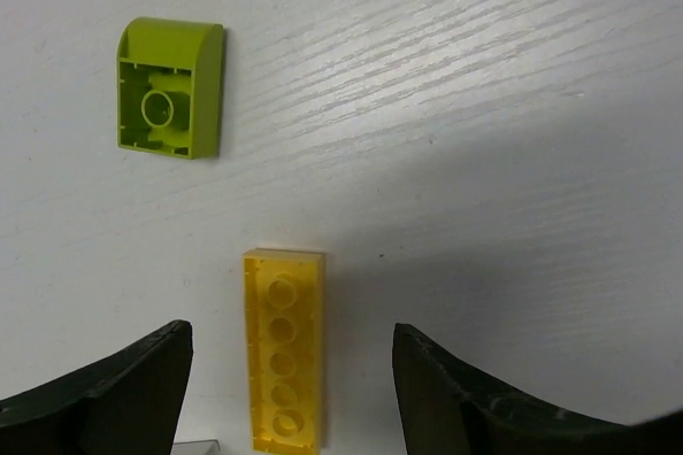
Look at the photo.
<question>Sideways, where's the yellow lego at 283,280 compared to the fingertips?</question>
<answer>My estimate is 4 millimeters left.</answer>
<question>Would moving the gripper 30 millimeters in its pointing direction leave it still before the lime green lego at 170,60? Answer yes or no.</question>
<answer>Yes.</answer>
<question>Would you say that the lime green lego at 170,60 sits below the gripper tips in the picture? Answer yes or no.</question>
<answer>No.</answer>
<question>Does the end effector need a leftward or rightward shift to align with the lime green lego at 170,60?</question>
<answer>Left for the lime green lego at 170,60.</answer>
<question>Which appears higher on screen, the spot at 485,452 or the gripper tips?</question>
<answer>The gripper tips are higher in the photo.</answer>
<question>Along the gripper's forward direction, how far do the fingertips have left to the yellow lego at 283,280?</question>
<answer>About 32 millimeters.</answer>
